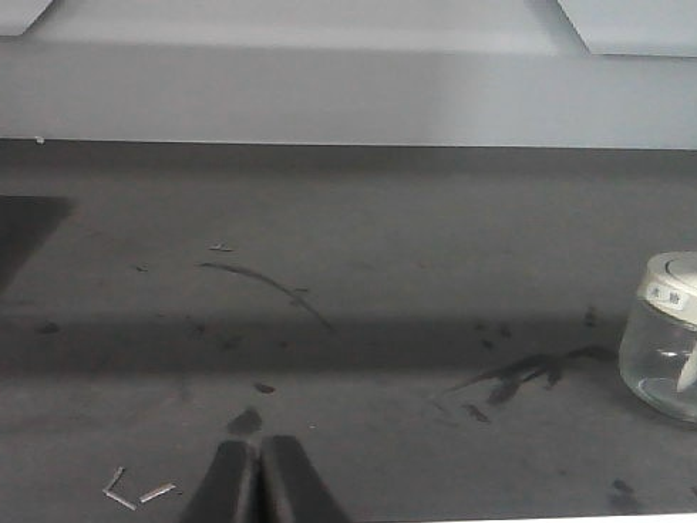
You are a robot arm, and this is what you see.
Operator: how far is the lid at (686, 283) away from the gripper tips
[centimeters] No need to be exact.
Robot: ~37 cm
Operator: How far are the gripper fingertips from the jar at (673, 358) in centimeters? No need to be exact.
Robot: ~37 cm
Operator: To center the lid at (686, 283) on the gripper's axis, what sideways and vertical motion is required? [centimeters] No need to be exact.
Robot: right: 24 cm, down: 6 cm
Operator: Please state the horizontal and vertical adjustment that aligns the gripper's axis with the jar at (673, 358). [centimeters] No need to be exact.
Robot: right: 24 cm, down: 10 cm
